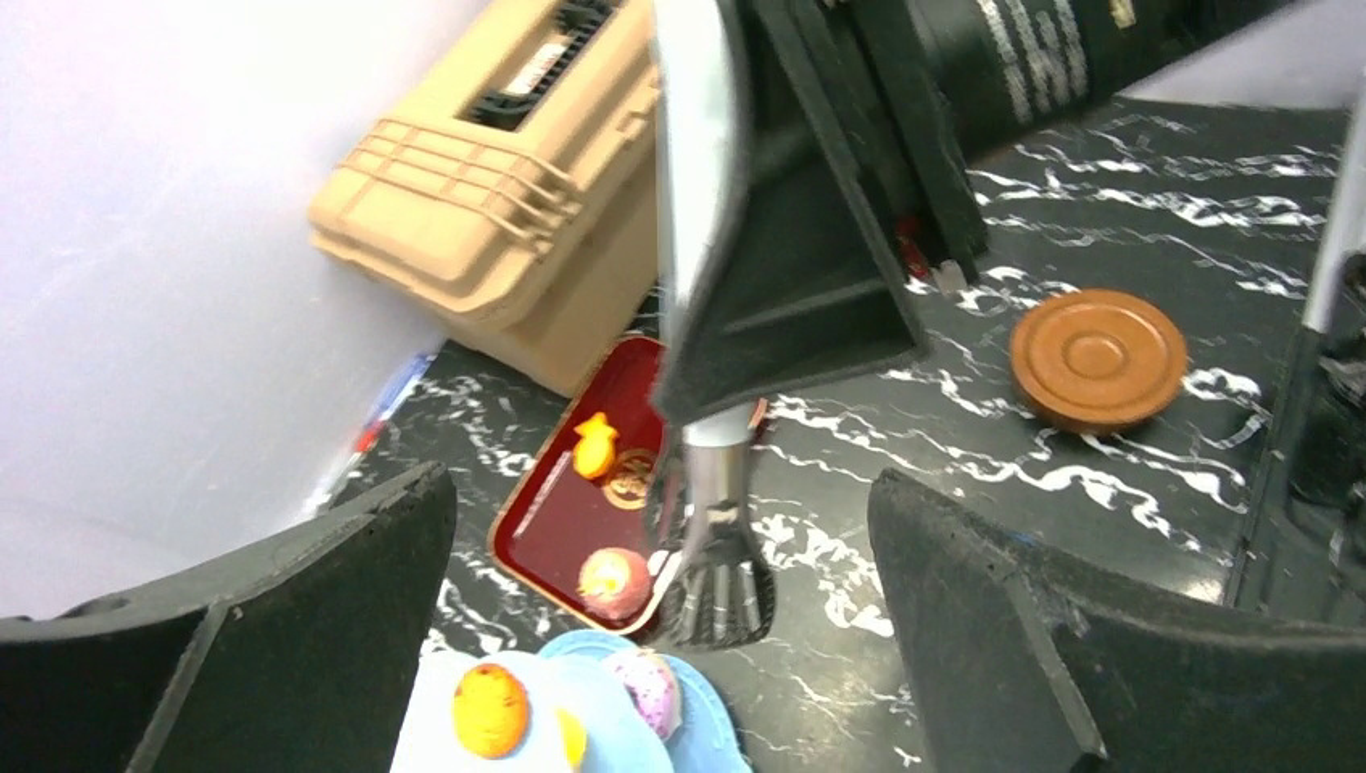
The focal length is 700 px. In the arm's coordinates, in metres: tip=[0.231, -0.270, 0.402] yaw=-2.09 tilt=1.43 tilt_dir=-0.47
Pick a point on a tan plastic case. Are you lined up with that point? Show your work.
Tan plastic case: at (490, 216)
Where the gripper would land, going straight down: (763, 608)
Gap right in the picture ~ -0.185 m
Gap up in the picture ~ 0.299 m
Picture right, in the arm's axes = (cos(yaw), sin(yaw)) = (cos(-2.09), sin(-2.09)) = (-0.496, -0.868)
Picture up, in the arm's axes = (-sin(yaw), cos(yaw)) = (0.868, -0.496)
Move = gap right * picture right + gap up * picture up = -0.185 * (-0.496, -0.868) + 0.299 * (0.868, -0.496) = (0.351, 0.012) m
Goal = tip + move = (0.231, -0.270) + (0.351, 0.012) = (0.582, -0.258) m
Length of the move = sqrt(0.351**2 + 0.012**2) = 0.351 m
Lined up (within 0.02 m)? 0.351 >= 0.02, so no
